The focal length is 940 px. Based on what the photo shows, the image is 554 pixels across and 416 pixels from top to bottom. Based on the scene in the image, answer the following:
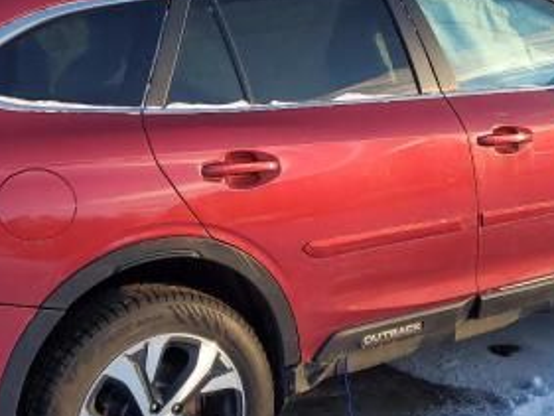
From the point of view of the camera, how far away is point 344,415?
3.69 m

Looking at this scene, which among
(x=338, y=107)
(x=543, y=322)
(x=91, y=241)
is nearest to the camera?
(x=91, y=241)

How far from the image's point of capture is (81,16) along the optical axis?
273 cm

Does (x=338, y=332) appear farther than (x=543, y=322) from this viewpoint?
No

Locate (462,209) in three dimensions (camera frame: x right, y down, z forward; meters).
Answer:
(0.64, 0.01, 3.27)

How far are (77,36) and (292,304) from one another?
105 cm

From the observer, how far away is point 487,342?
4.31 metres

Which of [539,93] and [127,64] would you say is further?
[539,93]

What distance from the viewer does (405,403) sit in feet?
12.2

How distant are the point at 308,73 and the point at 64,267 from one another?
1.06 metres

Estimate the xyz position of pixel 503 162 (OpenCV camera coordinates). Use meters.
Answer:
(0.80, -0.16, 3.35)

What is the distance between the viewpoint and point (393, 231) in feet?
10.2

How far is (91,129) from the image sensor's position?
2.62 m

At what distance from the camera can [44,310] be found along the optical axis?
8.34ft

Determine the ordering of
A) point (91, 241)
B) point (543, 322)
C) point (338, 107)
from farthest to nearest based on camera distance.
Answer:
point (543, 322) → point (338, 107) → point (91, 241)

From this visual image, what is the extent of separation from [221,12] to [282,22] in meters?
0.23

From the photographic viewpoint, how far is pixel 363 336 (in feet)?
10.4

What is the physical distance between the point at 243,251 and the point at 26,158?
2.31 feet

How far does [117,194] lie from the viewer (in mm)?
2595

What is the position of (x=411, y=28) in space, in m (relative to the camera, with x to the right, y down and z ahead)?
(0.47, -0.63, 3.32)

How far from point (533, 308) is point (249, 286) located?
1271mm

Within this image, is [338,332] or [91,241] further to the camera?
[338,332]

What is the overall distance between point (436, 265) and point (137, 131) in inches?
47.2
